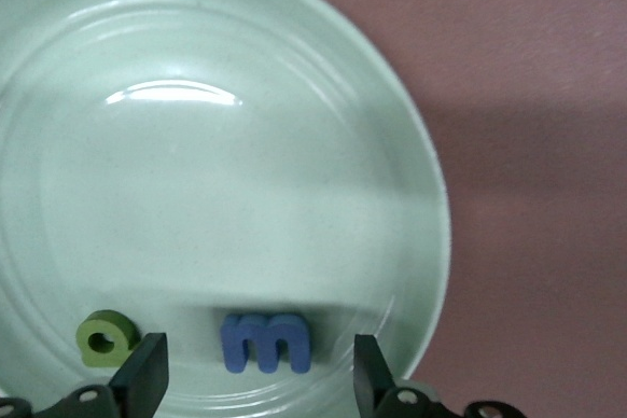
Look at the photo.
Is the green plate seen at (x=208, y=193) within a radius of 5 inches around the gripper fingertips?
Yep
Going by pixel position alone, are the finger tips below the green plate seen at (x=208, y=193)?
Yep
